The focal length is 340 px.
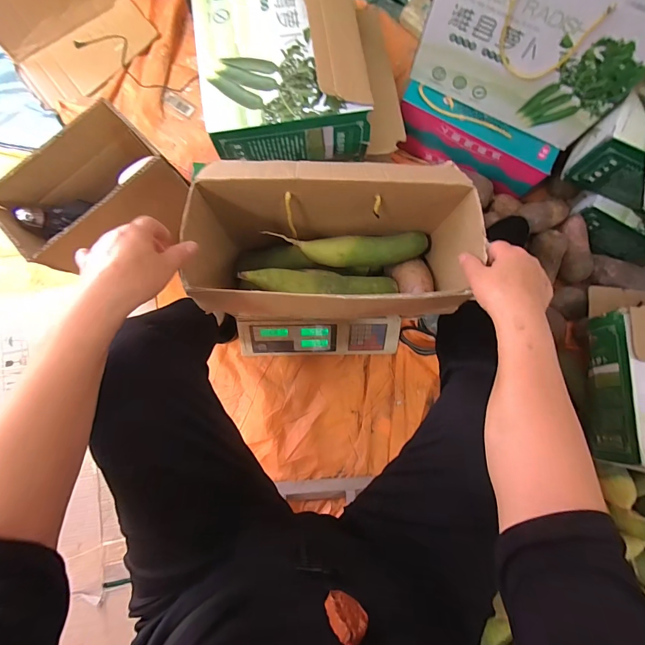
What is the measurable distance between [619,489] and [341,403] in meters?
0.563

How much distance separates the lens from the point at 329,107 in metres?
0.534

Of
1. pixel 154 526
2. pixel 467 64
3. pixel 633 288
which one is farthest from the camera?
pixel 633 288

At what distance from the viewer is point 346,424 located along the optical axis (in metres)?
0.745

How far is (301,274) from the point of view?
0.533m

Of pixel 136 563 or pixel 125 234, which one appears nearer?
pixel 125 234

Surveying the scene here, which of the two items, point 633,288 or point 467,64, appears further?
point 633,288

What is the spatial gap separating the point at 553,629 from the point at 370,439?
0.490 m

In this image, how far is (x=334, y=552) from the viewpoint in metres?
0.387

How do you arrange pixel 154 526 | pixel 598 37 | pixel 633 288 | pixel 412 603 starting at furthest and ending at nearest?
pixel 633 288 → pixel 598 37 → pixel 154 526 → pixel 412 603

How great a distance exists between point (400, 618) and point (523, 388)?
0.223 meters

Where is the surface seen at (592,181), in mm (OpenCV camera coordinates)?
(519, -272, 655)

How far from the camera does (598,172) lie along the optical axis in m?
0.632

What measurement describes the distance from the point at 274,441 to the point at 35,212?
0.597 m

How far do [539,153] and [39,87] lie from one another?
1.153 m

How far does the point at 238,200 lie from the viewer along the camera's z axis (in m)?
0.466

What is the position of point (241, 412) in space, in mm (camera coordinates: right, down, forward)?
(-176, 194, 753)

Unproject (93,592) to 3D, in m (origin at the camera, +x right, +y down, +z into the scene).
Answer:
(-0.450, 0.529, 0.697)

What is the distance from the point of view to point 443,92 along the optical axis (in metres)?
0.693

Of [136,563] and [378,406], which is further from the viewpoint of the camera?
[378,406]

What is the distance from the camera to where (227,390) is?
0.752 meters

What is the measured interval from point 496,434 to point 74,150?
30.07 inches

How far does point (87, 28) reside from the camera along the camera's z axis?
0.859 meters
